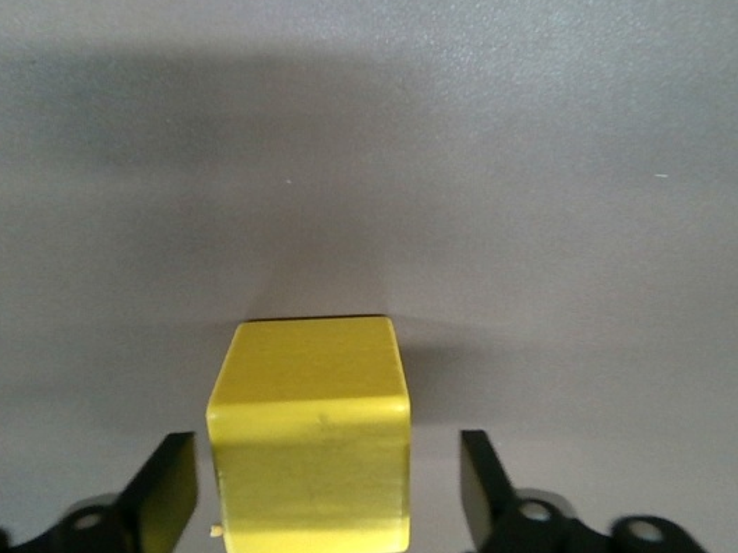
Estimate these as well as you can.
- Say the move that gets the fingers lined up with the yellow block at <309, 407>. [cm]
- Just 0.3 centimetres left and 2.6 centimetres up.
